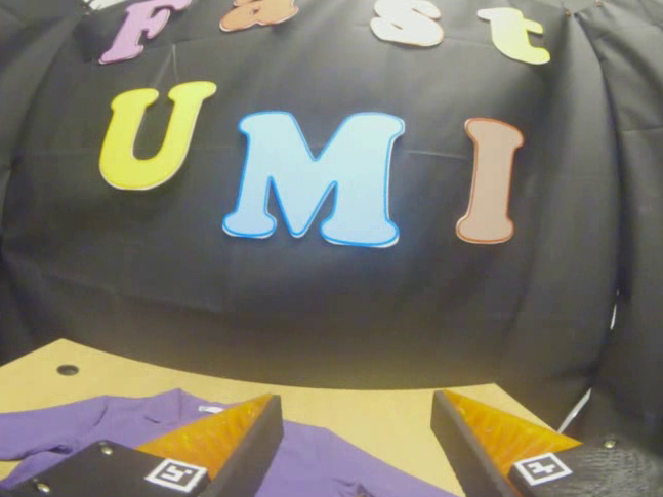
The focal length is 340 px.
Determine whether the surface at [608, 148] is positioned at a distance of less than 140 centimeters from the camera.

Yep

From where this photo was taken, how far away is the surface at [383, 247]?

Somewhere near 62.7 centimeters.

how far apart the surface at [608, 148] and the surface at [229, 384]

About 110.8 centimeters, straight-line.

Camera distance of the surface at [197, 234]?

63.8 centimeters or so.

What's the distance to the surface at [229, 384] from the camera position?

I'd estimate 59.9 centimeters.

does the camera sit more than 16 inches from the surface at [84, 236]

Yep

